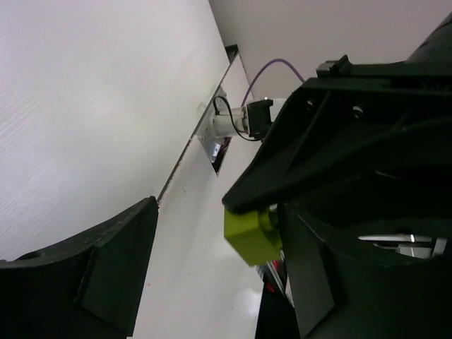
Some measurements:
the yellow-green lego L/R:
right
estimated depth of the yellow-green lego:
13.5 cm
